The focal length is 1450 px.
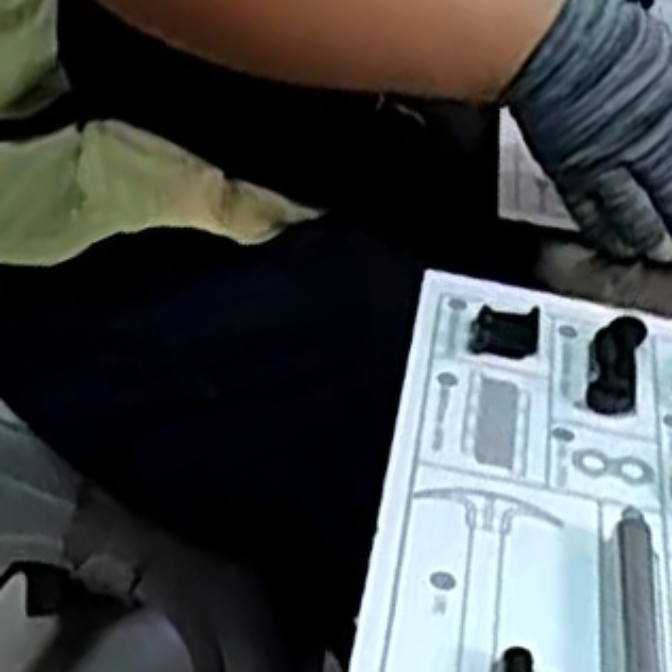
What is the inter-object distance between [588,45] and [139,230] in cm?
25.7

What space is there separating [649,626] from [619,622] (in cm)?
1.1

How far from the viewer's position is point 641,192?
0.766m

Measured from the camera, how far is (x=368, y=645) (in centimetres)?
51.0

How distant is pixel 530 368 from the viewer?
2.215 ft

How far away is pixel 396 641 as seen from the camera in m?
0.514

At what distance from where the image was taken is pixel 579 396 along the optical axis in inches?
26.16

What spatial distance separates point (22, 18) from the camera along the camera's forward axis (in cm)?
83.7

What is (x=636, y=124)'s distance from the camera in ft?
2.476

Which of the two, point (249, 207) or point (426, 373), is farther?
point (249, 207)

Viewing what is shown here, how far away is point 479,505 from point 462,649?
8.2cm

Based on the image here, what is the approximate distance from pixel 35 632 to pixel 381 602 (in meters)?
1.065

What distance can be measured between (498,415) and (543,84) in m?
0.209

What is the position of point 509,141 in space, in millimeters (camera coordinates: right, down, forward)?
(102, -114, 863)

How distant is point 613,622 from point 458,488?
0.089 metres

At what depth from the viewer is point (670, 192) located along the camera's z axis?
76.6 centimetres

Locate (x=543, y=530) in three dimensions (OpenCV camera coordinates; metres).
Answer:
(0.084, 0.079, 0.582)

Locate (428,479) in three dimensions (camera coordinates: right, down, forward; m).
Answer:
(0.038, 0.059, 0.595)

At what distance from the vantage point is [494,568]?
0.558m
